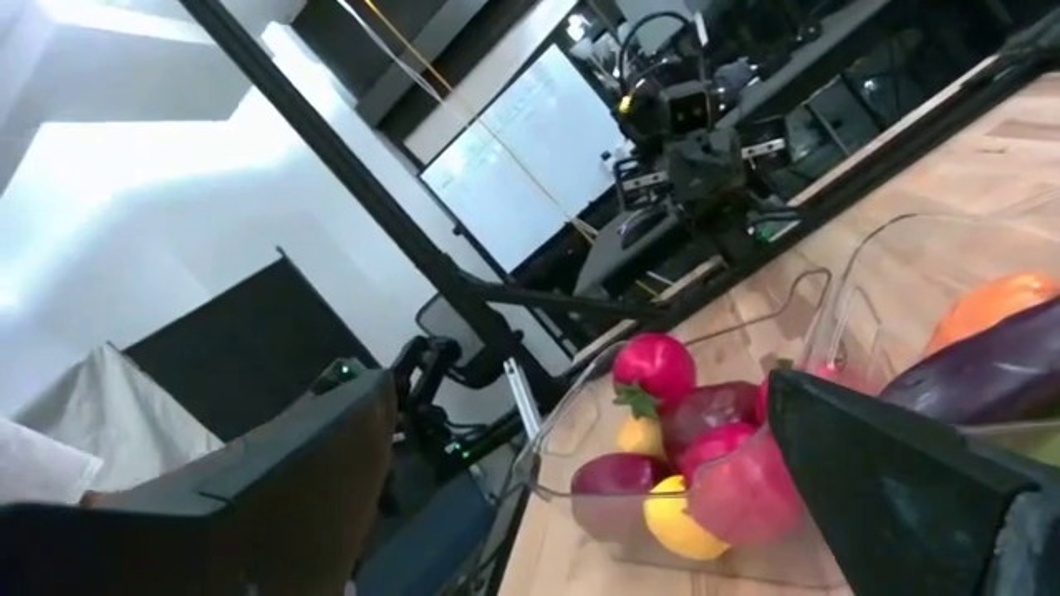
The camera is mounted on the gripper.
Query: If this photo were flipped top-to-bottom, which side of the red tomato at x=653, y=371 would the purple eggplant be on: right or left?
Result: Right
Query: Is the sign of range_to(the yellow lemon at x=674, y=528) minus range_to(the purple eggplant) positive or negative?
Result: Positive
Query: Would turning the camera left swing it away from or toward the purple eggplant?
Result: Away from
